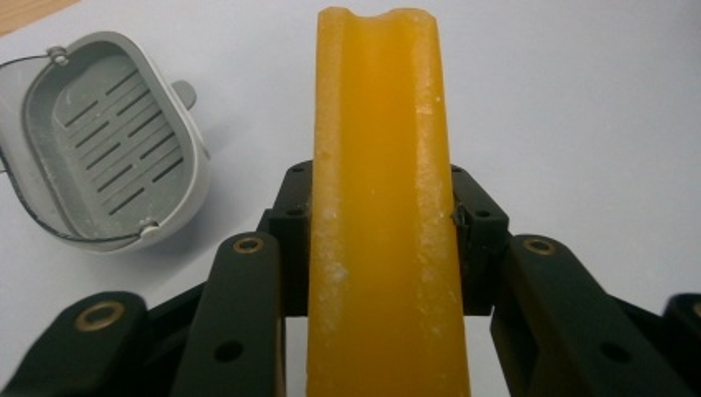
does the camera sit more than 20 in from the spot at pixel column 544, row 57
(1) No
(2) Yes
1
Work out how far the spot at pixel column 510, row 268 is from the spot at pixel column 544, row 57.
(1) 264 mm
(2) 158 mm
1
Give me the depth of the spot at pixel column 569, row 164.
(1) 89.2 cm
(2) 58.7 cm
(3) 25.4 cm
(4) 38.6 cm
3
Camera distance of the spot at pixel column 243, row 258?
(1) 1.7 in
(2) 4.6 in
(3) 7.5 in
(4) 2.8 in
4
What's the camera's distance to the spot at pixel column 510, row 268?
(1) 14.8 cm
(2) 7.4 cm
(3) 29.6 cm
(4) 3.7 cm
2
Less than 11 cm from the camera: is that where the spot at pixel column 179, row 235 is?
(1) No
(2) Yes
1
